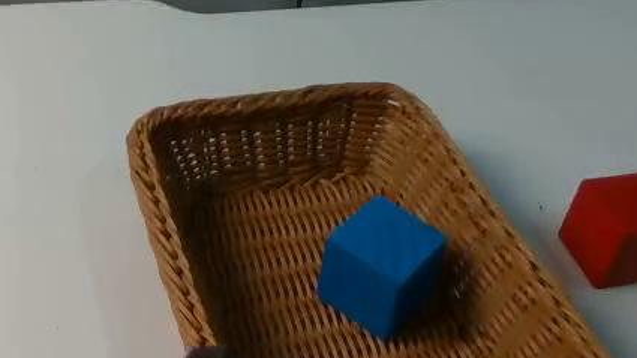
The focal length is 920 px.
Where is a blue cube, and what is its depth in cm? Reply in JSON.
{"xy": [385, 253], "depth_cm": 50.0}
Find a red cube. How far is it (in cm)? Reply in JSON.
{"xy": [622, 228], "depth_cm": 55.3}
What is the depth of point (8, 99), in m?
0.672
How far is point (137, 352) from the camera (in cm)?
51.5
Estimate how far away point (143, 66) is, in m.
0.718
